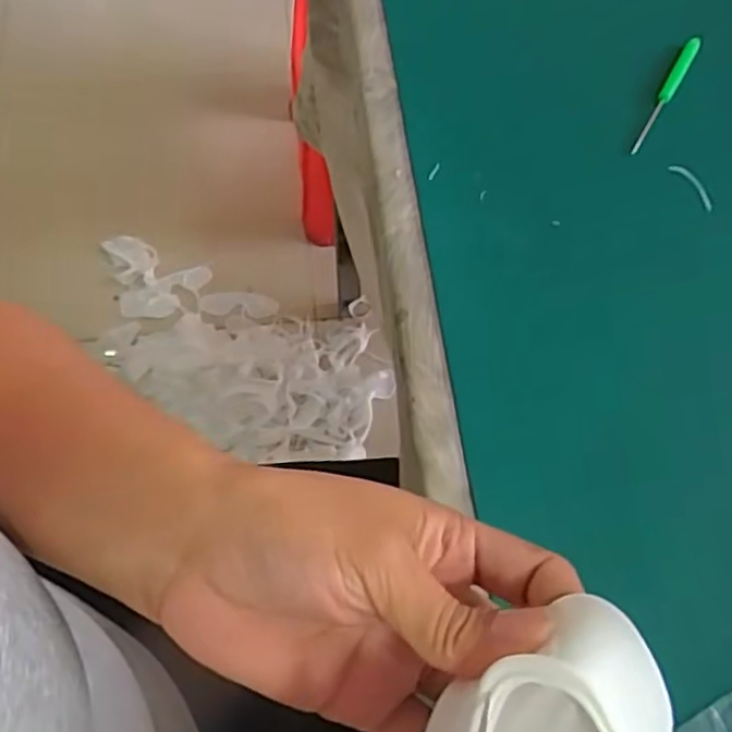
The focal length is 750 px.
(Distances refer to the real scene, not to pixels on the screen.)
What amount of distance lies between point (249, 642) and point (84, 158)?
1.995 metres

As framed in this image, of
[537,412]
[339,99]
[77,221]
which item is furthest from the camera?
[77,221]

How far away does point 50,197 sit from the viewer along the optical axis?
198.0 centimetres

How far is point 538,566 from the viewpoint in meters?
0.232

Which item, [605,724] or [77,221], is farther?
[77,221]

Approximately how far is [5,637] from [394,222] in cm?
30.9

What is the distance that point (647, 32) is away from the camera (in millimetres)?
546

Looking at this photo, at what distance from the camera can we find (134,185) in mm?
1901

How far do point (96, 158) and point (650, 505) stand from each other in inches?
70.60

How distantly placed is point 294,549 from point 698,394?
1.367ft

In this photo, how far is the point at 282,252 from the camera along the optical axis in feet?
4.947

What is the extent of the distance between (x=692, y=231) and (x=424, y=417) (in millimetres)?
232

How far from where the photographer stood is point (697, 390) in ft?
1.754

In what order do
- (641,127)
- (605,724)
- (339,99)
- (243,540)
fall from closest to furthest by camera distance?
1. (605,724)
2. (243,540)
3. (641,127)
4. (339,99)

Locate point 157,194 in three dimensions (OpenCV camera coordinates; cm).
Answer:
(-52.2, -42.9, 187.8)

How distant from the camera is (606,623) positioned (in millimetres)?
199

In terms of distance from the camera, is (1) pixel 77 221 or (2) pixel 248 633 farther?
(1) pixel 77 221

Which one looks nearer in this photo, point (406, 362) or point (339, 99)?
point (406, 362)

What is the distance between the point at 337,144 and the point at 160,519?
2.215 ft

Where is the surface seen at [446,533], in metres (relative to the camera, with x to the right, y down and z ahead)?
(0.026, 0.053, 0.240)

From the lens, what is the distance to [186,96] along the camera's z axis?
71.03 inches

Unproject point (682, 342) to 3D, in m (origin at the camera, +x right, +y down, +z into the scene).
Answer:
(0.220, -0.016, 0.521)

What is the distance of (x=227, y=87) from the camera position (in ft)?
5.475
